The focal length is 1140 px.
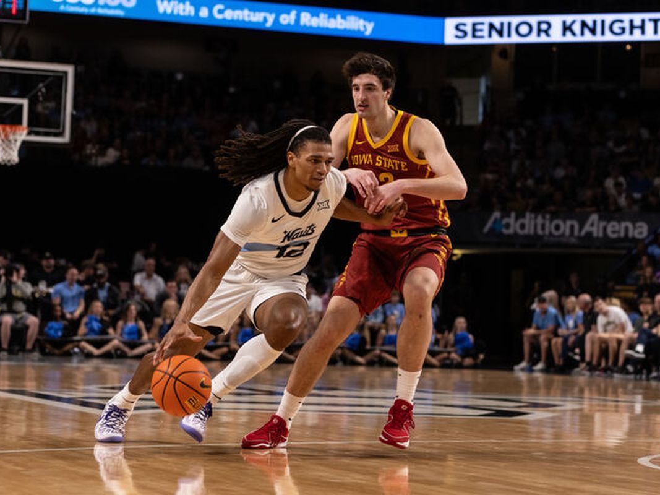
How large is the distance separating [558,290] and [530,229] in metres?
1.39

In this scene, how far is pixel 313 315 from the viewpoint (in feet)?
60.4

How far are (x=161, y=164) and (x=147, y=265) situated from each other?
4.40 meters

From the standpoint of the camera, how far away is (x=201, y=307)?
5544 millimetres

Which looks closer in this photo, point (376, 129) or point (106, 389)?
point (376, 129)

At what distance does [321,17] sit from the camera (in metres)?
24.7

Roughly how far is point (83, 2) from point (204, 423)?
17.7 meters

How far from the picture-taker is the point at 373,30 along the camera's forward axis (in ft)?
83.7

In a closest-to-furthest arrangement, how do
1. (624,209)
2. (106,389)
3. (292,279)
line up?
(292,279) < (106,389) < (624,209)

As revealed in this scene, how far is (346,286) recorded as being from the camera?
21.3ft

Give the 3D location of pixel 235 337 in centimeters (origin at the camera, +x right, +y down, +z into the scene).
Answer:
(-149, 142, 1794)

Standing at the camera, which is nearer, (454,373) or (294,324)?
(294,324)

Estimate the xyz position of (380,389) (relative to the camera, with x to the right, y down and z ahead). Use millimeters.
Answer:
(528, 1495, 11976)

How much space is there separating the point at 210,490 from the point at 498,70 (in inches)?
1000

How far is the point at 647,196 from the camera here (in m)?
22.8

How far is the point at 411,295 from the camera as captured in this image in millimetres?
6279

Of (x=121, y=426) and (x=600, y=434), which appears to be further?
(x=600, y=434)

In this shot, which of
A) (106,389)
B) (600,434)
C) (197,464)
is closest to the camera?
(197,464)

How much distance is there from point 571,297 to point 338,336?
45.3 feet

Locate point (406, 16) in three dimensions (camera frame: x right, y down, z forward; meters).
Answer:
(1.72, -5.18, 25.52)

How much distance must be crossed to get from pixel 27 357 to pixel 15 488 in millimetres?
12295

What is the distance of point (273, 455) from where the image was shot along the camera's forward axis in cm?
577

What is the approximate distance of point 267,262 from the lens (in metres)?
6.22
